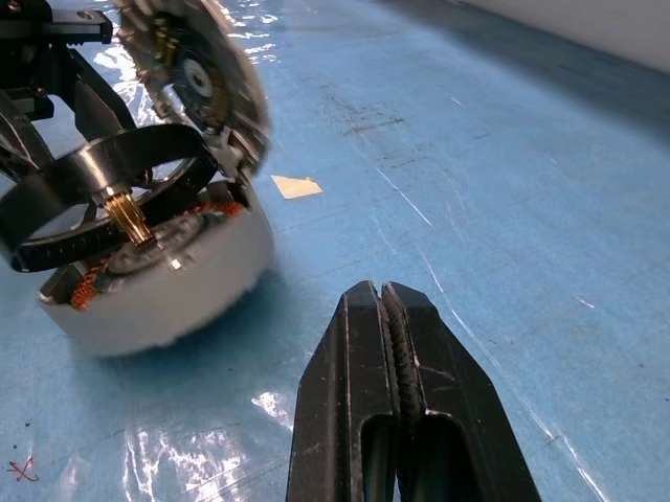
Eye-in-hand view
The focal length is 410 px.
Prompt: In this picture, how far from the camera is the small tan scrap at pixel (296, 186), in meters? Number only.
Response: 0.27

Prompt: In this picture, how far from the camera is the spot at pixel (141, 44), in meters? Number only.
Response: 0.15

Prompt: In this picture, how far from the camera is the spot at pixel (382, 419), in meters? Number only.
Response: 0.06

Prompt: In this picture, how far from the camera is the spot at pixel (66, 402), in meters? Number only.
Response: 0.17

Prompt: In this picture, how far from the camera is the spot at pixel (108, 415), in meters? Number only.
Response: 0.16

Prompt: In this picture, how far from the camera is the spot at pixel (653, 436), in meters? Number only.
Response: 0.17

